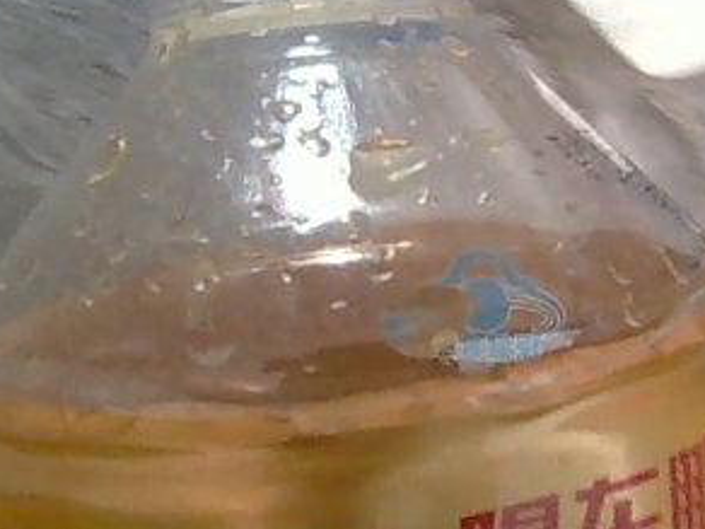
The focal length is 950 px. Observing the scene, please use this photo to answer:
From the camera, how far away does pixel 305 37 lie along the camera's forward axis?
0.071 meters

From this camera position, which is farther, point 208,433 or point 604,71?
point 604,71

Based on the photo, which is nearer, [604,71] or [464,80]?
[464,80]

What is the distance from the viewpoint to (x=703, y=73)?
14.1 centimetres

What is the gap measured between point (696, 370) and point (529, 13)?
4.47 inches

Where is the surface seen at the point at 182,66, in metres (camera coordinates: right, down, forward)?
(-0.013, -0.015, 0.073)

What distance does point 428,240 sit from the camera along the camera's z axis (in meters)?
0.063

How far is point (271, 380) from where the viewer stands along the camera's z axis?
0.057 m

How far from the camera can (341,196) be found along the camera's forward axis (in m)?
0.065

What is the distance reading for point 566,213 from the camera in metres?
0.067

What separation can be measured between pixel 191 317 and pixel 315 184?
1.3cm

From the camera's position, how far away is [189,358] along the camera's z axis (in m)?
0.059

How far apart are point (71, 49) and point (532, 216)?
0.294 ft

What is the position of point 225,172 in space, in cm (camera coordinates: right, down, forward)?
(-0.9, -0.7, 6.7)

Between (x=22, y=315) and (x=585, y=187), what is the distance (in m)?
0.041

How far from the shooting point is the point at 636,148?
17.4cm
